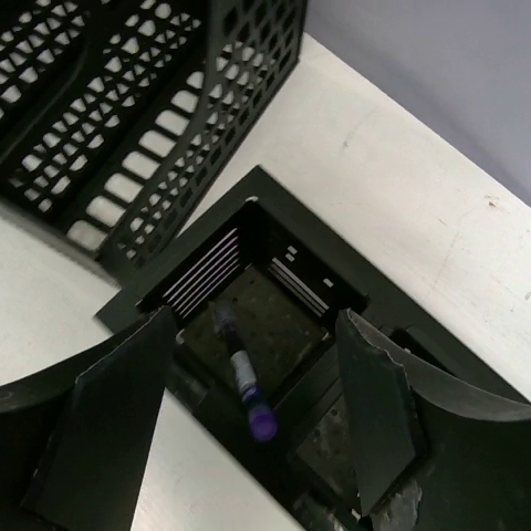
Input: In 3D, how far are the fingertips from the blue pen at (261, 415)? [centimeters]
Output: 4.6 cm in a straight line.
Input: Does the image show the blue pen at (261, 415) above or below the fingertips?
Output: The blue pen at (261, 415) appears below the fingertips in the image.
